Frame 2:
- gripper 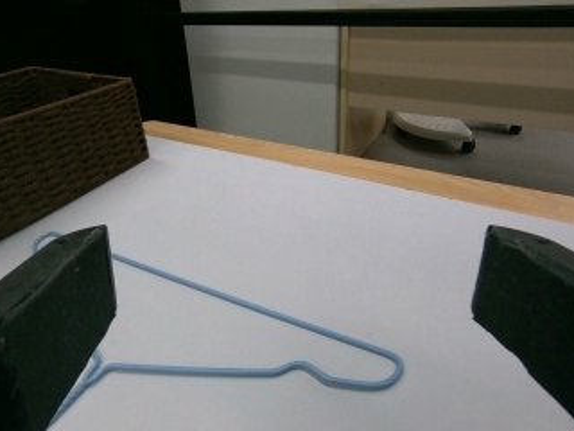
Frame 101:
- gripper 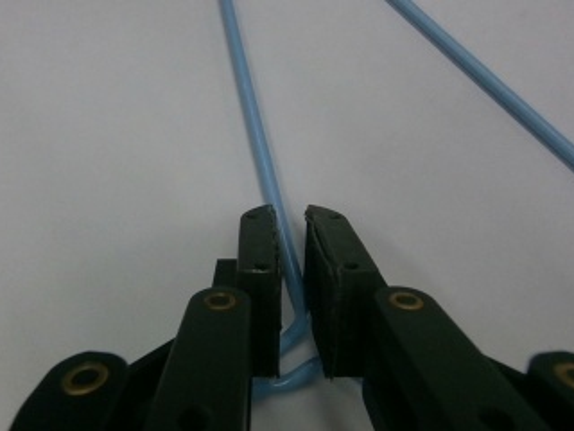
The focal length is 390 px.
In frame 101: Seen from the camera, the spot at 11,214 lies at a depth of 4 inches.
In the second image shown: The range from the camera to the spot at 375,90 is 5 inches.
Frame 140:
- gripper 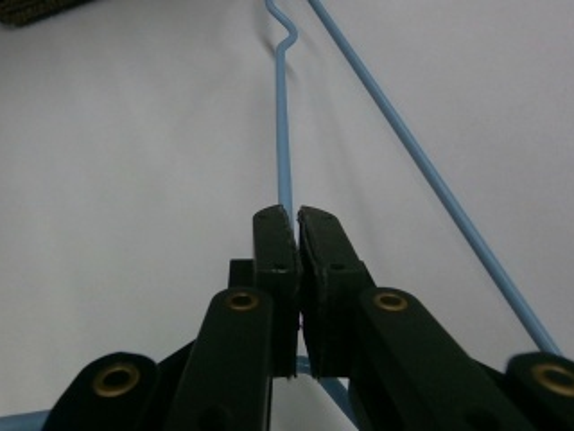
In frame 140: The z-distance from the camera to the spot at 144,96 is 8 inches.
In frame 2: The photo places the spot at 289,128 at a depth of 66 inches.
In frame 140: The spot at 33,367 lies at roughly 6 inches from the camera.
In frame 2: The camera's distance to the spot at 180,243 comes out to 16 inches.
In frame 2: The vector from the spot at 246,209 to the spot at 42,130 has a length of 10 inches.
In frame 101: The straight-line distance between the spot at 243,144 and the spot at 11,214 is 3 inches.
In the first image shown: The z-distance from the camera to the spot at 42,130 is 17 inches.
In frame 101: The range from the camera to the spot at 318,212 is 4 inches.
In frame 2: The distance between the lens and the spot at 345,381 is 10 inches.
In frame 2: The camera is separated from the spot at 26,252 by 16 inches.
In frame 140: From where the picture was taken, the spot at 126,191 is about 7 inches away.
